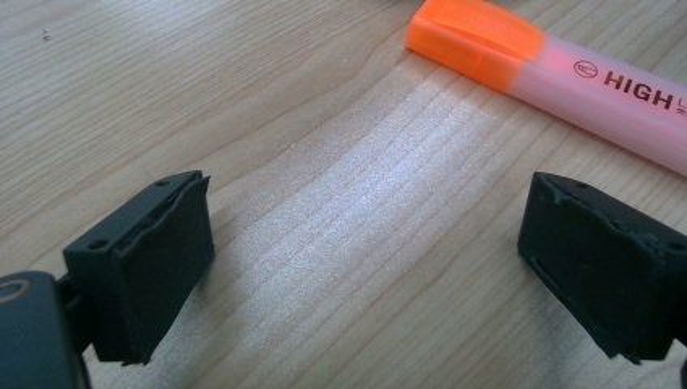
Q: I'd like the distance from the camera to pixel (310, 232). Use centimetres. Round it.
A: 10 cm
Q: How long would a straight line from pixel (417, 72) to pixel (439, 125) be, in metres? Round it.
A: 0.02 m
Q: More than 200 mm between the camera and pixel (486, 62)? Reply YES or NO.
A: NO
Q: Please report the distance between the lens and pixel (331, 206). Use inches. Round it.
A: 4 in
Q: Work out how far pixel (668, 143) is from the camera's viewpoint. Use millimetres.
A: 102 mm
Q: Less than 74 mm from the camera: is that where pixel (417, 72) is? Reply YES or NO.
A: NO
